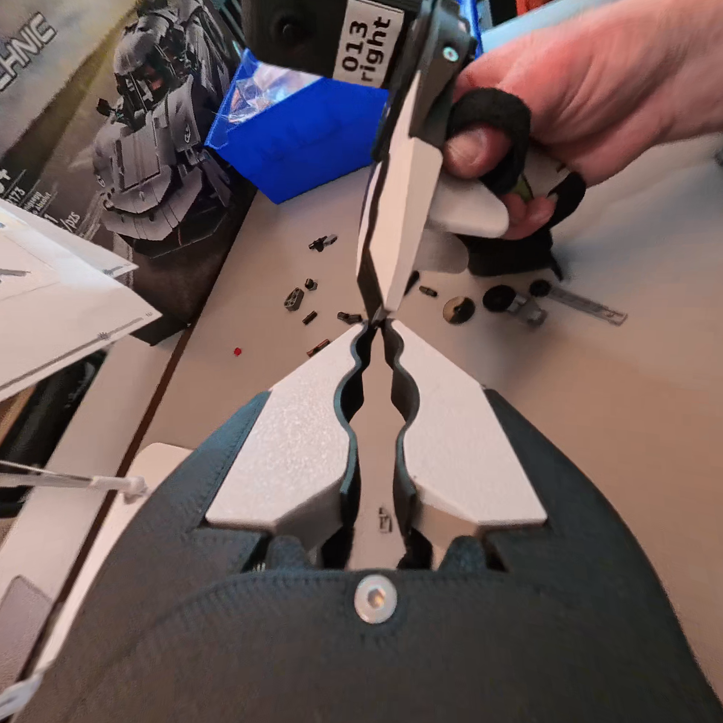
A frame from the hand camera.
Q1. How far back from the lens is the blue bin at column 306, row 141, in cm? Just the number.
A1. 38.2

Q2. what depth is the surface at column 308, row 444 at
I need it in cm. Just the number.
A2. 7.9

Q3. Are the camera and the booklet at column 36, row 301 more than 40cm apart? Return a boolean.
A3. False

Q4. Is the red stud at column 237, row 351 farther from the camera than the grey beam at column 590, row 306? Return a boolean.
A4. True

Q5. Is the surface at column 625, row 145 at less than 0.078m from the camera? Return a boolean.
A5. False

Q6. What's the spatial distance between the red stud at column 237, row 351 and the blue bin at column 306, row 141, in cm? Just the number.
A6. 24.3

